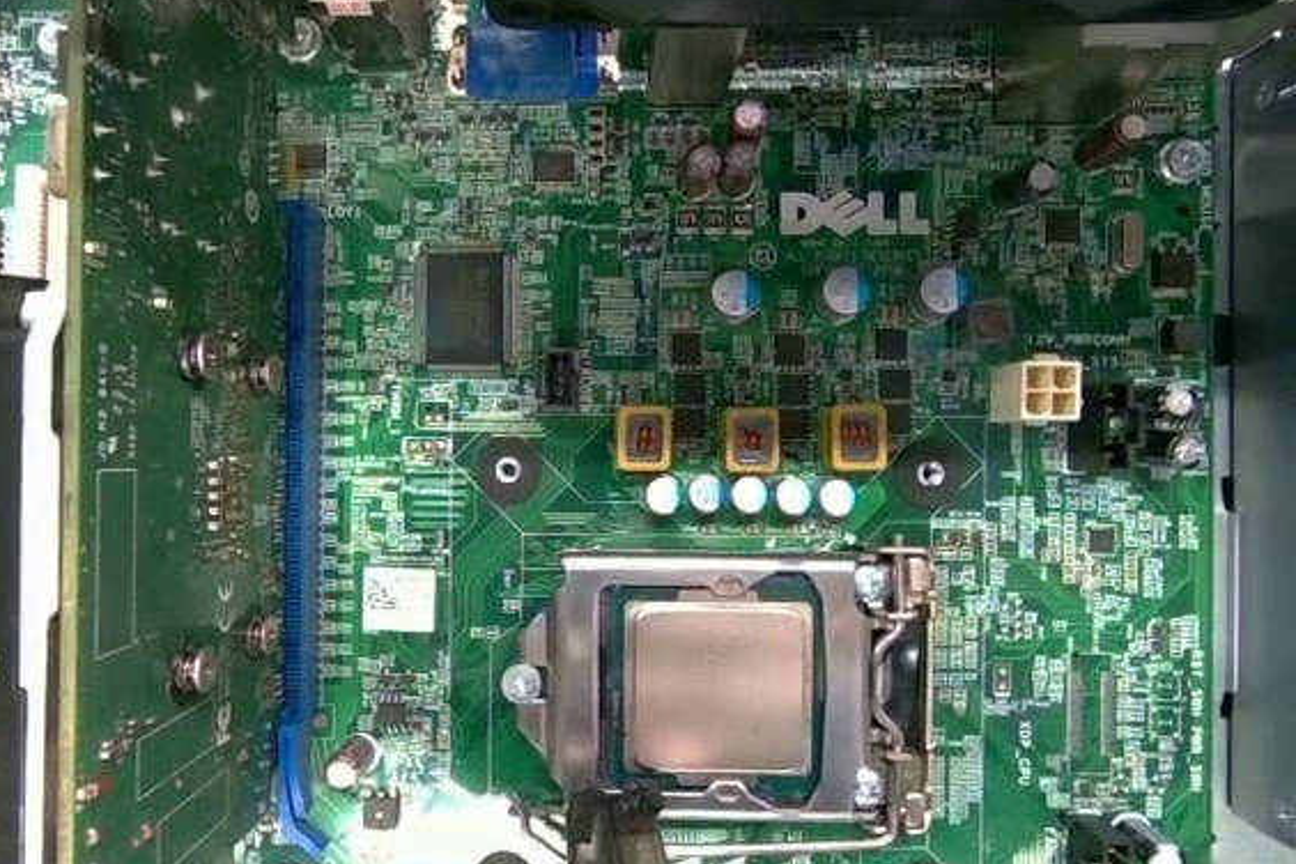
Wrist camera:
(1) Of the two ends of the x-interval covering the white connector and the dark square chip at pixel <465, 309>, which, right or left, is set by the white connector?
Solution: right
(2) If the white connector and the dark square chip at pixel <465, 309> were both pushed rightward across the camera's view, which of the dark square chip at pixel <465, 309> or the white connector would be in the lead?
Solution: the white connector
